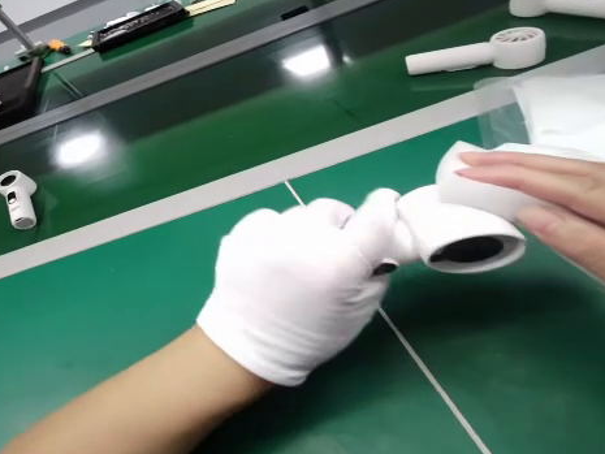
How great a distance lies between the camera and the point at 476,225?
222 millimetres

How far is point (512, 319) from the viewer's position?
1.020 ft

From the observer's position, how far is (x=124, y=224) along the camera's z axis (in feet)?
1.354

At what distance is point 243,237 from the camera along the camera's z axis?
226mm

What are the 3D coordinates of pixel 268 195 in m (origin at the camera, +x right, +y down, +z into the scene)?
(-0.032, -0.038, 0.413)

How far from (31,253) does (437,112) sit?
459mm

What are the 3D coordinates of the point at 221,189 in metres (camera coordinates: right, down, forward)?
(-0.080, -0.046, 0.421)

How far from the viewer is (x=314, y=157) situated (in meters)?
0.428

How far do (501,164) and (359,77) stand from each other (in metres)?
0.372

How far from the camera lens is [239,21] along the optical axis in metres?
0.904

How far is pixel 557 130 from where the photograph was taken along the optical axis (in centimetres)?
37.2

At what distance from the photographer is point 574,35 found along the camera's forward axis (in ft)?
1.625

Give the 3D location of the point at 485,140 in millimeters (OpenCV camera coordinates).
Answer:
(151, -100, 392)

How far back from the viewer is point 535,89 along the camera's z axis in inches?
16.61
